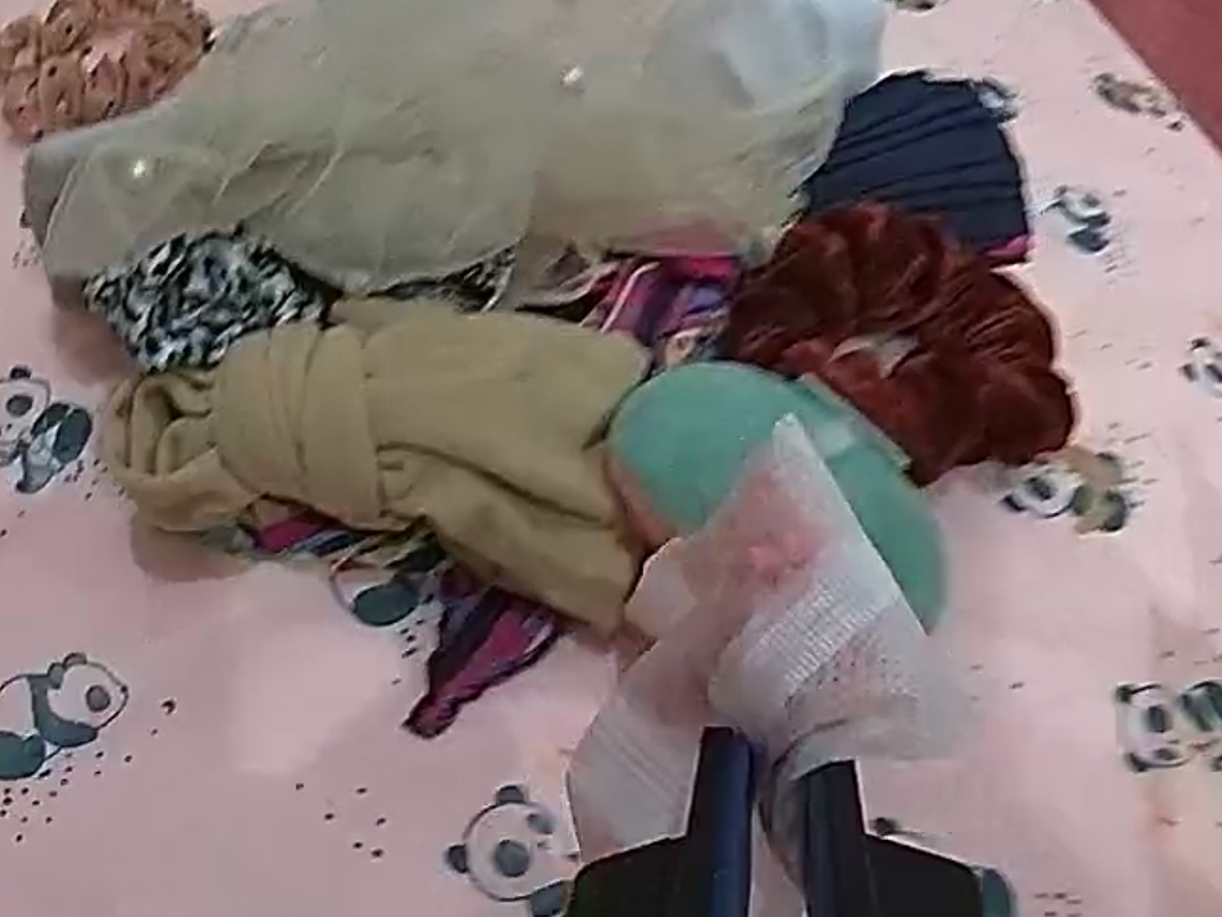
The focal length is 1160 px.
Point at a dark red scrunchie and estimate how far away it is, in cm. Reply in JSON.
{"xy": [964, 385], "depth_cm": 25.5}
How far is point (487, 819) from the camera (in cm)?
20.0
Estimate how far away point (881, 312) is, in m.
0.27
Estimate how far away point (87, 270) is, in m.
0.19
